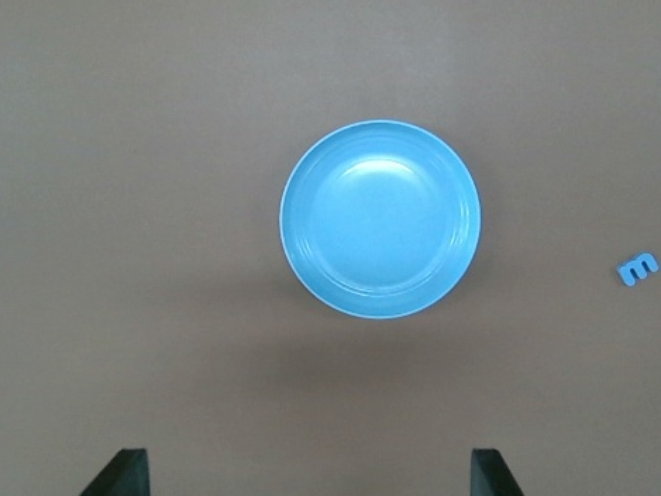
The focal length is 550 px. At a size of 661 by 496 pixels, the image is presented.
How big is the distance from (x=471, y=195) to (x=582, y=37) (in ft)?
0.61

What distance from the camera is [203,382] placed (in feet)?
1.95

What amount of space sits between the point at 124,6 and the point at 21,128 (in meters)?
0.16

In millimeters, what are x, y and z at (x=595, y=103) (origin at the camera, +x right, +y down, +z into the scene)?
(262, -143, 532)

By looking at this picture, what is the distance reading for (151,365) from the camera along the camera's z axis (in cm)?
59.5

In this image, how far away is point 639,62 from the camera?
524 mm

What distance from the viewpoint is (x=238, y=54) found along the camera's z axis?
1.769 ft

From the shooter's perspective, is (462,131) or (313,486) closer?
(462,131)

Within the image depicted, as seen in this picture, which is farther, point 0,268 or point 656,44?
point 0,268

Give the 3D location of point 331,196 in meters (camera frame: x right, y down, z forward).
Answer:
(0.002, -0.052, 0.551)

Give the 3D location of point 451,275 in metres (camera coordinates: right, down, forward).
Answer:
(0.121, 0.028, 0.543)

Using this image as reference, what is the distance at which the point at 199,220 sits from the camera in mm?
567

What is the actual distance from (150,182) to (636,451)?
59.9 cm

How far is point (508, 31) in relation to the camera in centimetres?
52.5

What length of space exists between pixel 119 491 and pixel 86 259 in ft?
1.62

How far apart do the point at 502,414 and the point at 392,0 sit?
444 millimetres

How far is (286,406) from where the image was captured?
596mm

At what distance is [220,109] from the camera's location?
0.55 metres

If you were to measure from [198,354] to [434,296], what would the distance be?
260 mm

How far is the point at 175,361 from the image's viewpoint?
0.59 metres

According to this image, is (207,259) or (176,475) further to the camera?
(176,475)
